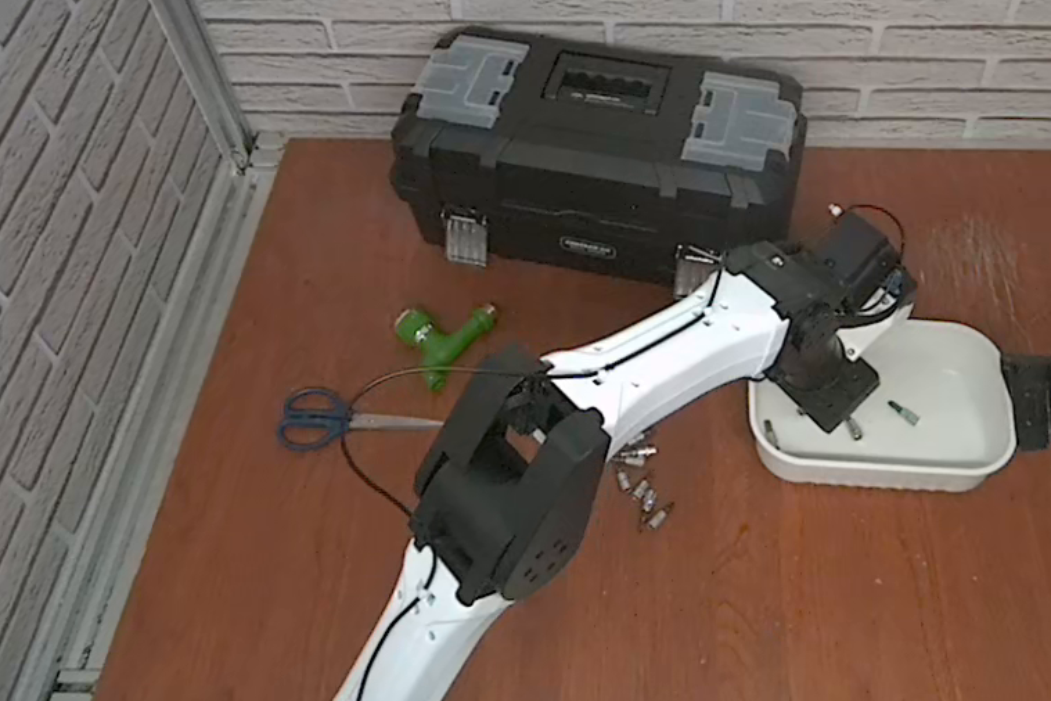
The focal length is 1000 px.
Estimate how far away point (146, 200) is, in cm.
107.1
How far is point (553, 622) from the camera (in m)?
0.872
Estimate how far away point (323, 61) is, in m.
1.175
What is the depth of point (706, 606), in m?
0.876
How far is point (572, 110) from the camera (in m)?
1.021
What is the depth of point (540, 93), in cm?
102.6
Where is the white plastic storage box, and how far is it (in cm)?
(940, 416), 98.4 cm
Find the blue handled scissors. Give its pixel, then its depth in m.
(312, 417), 0.987 m
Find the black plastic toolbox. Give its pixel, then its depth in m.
(518, 151), 0.982 m
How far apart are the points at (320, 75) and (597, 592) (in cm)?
68.5
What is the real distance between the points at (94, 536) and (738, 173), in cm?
71.0
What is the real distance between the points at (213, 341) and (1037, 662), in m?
0.856
